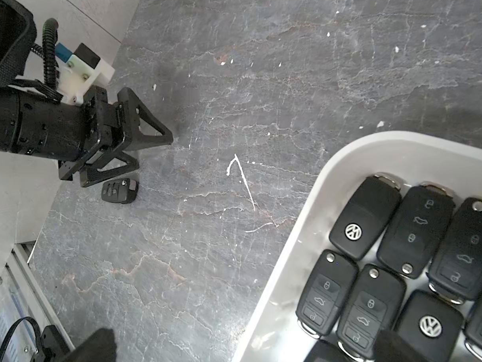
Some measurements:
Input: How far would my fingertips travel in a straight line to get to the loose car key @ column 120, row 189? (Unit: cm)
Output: 35.3
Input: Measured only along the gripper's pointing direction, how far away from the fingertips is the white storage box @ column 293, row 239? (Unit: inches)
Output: 3.8
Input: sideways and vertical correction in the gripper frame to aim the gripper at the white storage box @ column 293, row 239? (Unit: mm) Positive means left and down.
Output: -32, 29
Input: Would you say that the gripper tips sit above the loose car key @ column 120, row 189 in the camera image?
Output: no
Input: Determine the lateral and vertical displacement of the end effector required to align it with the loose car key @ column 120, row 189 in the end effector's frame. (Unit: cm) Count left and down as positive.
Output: 19.0, 8.8
